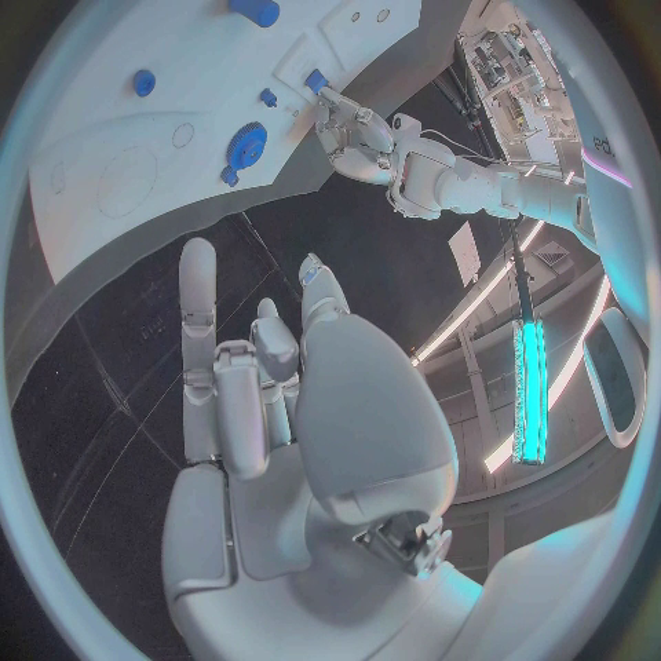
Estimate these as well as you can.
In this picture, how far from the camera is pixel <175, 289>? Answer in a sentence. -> Pixel <175, 289> lies at roughly 575 millimeters from the camera.
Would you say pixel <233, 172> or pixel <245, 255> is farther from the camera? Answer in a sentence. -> Of pixel <233, 172> and pixel <245, 255>, the camera is farther from pixel <245, 255>.
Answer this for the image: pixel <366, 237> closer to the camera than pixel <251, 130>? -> No
